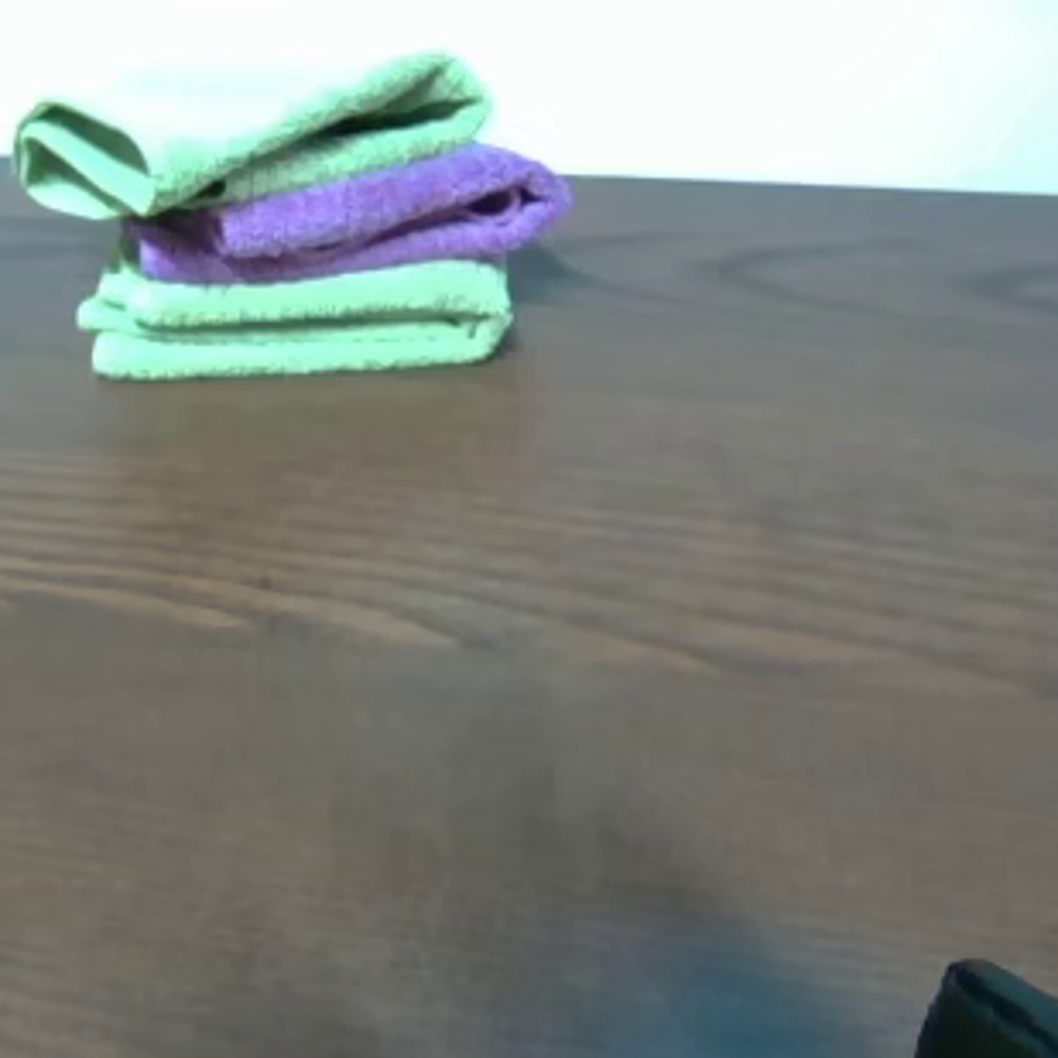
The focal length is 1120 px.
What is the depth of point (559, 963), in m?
0.248
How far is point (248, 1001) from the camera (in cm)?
24.3
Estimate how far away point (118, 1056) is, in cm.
23.5
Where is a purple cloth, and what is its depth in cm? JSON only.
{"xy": [463, 203], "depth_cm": 41.2}
